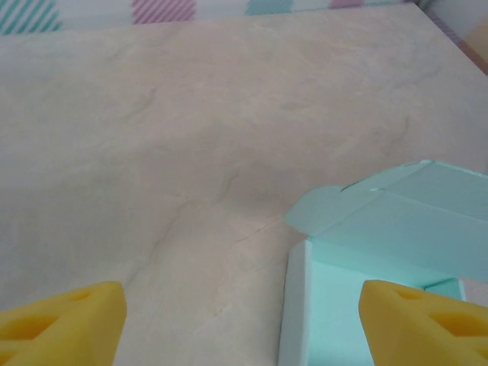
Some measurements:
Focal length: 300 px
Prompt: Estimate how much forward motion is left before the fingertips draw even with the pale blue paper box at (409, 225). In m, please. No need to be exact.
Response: roughly 0.10 metres

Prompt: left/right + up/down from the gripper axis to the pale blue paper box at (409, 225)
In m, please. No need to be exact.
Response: right 0.11 metres, then down 0.04 metres

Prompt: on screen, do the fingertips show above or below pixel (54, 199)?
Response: below

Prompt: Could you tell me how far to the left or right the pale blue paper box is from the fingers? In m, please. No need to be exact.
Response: right 0.11 metres

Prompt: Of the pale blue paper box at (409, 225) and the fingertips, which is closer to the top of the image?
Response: the pale blue paper box at (409, 225)

